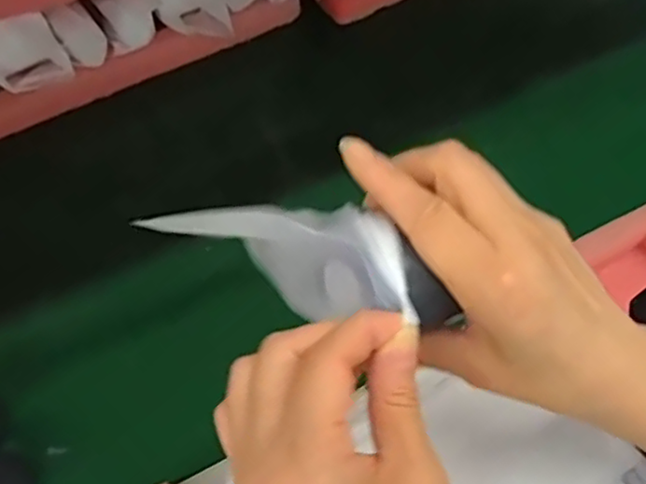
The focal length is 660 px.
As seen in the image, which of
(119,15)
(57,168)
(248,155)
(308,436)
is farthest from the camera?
(248,155)

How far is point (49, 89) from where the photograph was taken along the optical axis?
592mm

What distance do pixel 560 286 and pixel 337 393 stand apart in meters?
0.102

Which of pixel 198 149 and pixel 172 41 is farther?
pixel 198 149

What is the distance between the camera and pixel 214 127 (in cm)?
79.0

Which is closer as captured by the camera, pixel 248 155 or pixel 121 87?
pixel 121 87

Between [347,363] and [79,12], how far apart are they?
1.553ft

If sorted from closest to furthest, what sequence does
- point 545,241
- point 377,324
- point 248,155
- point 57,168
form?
point 377,324 → point 545,241 → point 57,168 → point 248,155

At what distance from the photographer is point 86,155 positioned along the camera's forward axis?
73.5cm

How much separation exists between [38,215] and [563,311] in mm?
627

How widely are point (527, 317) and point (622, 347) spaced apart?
54mm

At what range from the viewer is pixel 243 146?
0.807 m

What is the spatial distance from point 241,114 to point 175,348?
33.6 centimetres

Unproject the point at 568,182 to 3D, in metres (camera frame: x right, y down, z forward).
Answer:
(0.244, -0.059, 0.638)

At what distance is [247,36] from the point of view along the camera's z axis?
63.1 cm

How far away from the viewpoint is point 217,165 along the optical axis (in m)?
0.805

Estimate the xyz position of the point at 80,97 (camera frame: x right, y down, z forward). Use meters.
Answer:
(-0.204, -0.120, 0.611)

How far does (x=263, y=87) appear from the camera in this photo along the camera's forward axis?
78.5 cm

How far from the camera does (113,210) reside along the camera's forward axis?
0.768 m

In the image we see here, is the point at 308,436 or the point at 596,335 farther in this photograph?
the point at 596,335

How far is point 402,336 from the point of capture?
0.237 m

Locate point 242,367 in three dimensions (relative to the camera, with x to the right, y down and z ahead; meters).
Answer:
(-0.030, 0.049, 0.251)

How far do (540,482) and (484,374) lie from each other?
16.5 cm
